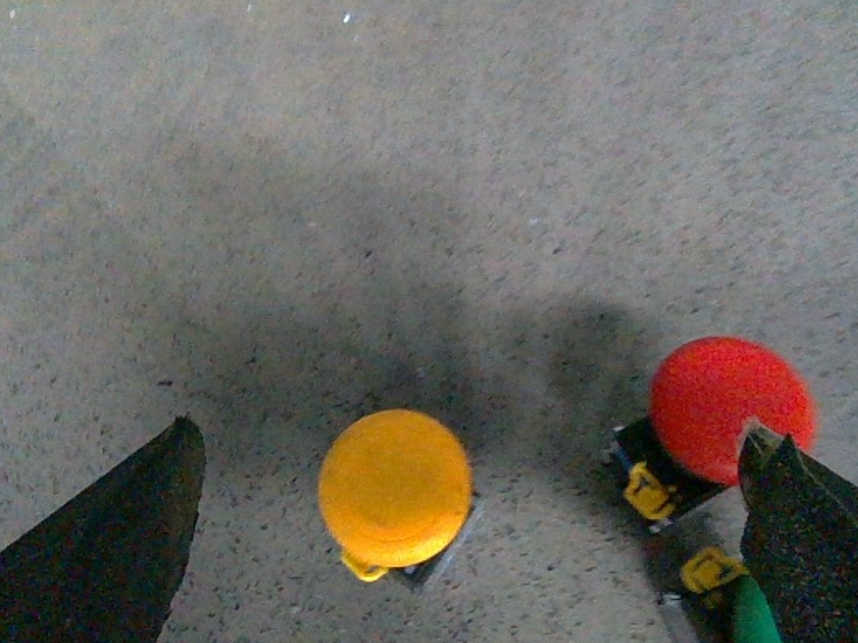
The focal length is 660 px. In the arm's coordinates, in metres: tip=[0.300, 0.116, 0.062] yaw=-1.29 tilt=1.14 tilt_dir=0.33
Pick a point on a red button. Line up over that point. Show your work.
Red button: at (729, 410)
Going straight down, the gripper lands at: (466, 608)
Gap right in the image ≈ 0.067 m
Gap up in the image ≈ 0.034 m
Image right, in the arm's axes = (cos(yaw), sin(yaw)) = (cos(-1.29), sin(-1.29)) = (0.277, -0.961)
Image up, in the arm's axes = (-sin(yaw), cos(yaw)) = (0.961, 0.277)
Move = gap right × image right + gap up × image up = 0.067 × (0.277, -0.961) + 0.034 × (0.961, 0.277) = (0.051, -0.055) m
Target = tip + move = (0.300, 0.116) + (0.051, -0.055) = (0.351, 0.061) m
Distance to move = √(0.051² + (-0.055)²) = 0.075 m
Lined up before the move (within 0.02 m)? 0.075 ≥ 0.02, so no
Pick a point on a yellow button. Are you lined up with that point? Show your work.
Yellow button: at (394, 488)
Going straight down, the gripper lands at: (466, 608)
Gap right in the image ≈ -0.016 m
Gap up in the image ≈ 0.012 m
Image right, in the arm's axes = (cos(yaw), sin(yaw)) = (cos(-1.29), sin(-1.29)) = (0.277, -0.961)
Image up, in the arm's axes = (-sin(yaw), cos(yaw)) = (0.961, 0.277)
Move = gap right × image right + gap up × image up = -0.016 × (0.277, -0.961) + 0.012 × (0.961, 0.277) = (0.007, 0.019) m
Target = tip + move = (0.300, 0.116) + (0.007, 0.019) = (0.307, 0.135) m
Distance to move = √(0.007² + 0.019²) = 0.02025 m
Lined up (within 0.02 m)? 0.02025 ≥ 0.02, so no
